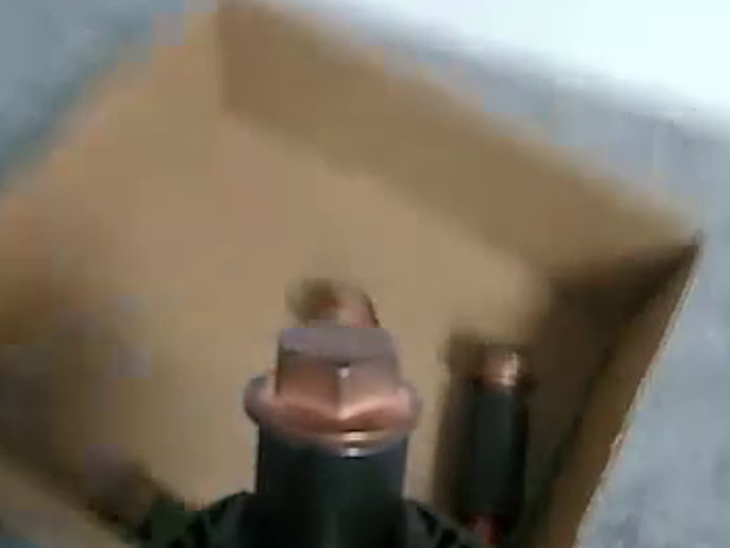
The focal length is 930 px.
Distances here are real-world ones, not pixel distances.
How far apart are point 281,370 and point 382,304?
0.179 meters

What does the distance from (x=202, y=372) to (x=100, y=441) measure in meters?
0.034

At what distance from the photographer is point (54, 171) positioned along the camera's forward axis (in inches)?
9.38

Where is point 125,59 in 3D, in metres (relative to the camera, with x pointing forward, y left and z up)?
(0.331, 0.082, 0.074)

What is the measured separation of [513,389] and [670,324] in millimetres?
46

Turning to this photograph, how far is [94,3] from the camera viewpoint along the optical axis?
0.344 metres

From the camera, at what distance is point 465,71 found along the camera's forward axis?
352 millimetres

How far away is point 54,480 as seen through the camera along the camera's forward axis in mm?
239

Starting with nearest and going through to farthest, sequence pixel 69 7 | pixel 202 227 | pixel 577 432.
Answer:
pixel 577 432
pixel 202 227
pixel 69 7

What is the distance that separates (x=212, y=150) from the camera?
30.9 cm

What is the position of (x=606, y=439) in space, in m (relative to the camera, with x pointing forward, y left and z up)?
(0.227, -0.059, -0.041)

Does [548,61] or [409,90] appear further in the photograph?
[548,61]

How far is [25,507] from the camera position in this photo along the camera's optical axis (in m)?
0.205

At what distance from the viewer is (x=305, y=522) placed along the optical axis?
0.106 meters

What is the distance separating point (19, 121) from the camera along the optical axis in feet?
1.010

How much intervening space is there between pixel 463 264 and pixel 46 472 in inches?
5.48

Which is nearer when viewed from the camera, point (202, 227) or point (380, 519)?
point (380, 519)

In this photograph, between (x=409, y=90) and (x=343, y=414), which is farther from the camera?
(x=409, y=90)

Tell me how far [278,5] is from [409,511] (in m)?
0.195

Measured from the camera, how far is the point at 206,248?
0.945 feet

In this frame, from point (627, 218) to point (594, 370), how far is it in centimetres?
5.1

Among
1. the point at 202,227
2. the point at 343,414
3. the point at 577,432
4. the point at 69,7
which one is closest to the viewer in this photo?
the point at 343,414

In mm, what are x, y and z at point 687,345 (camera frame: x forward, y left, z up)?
(297, -103, -23)
